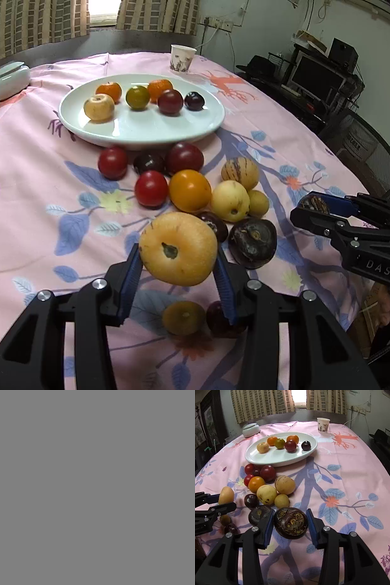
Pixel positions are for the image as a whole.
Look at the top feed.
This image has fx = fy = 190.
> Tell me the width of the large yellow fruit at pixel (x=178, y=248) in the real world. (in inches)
~1.7 in
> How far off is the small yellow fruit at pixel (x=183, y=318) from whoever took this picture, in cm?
~10.3 cm
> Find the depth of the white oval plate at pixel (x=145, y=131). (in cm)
~24.4 cm
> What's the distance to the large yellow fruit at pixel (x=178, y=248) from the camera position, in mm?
~97 mm
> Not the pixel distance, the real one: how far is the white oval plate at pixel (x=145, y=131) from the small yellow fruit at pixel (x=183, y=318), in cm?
~22.1 cm
